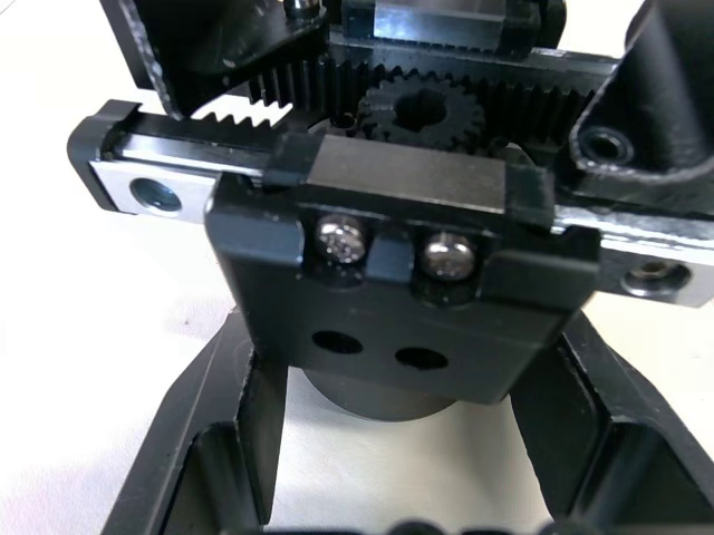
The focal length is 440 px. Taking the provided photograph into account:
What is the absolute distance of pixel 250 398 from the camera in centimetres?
6.2

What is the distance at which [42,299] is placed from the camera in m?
0.105

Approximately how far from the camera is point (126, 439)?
0.291 feet

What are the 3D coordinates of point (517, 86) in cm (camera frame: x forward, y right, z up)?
(6.0, 2.3, 2.5)

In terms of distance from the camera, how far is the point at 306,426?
0.092 m

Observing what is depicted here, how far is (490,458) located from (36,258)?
11.8 cm

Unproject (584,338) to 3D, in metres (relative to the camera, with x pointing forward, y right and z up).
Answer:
(0.067, 0.036, -0.011)

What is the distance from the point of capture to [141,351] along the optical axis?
0.097 meters

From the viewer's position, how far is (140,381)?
0.309ft

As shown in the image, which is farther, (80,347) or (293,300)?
(80,347)

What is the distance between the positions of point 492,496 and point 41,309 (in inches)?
4.28

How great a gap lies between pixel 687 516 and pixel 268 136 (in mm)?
69

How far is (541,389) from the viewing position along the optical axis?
71 mm

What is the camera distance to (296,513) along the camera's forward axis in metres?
0.084

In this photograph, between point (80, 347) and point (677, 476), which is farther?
point (80, 347)

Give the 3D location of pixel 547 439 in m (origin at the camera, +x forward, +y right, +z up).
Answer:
(0.070, 0.031, -0.027)

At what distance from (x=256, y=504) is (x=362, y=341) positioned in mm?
33

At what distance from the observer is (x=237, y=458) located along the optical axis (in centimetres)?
6.1

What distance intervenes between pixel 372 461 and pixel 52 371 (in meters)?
0.072

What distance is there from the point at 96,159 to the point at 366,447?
0.230ft

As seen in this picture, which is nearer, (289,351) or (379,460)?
(289,351)
